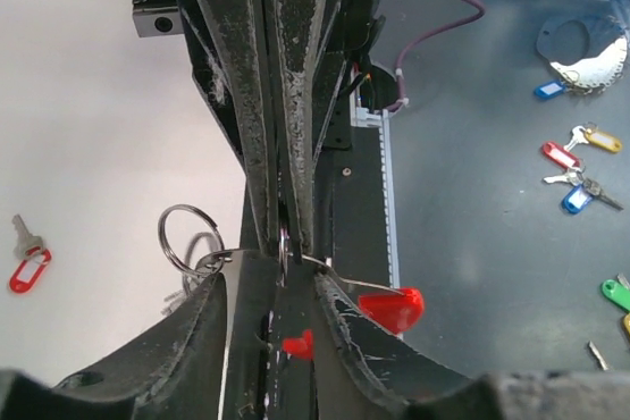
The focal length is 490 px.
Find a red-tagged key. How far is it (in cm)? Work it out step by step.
Position in the image: (552, 149)
Edges: (544, 144), (579, 167)
Span in pixels = sqrt((579 - 544)**2 + (167 - 144)**2) = 42 px
Actual span ~ 4.8 cm
Distance from the camera = focal length * actual span / span in pixels = 490 * 4.8 / 42 = 56.0 cm
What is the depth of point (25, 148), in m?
0.521
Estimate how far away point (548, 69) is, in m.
0.665
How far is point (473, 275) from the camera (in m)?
0.504
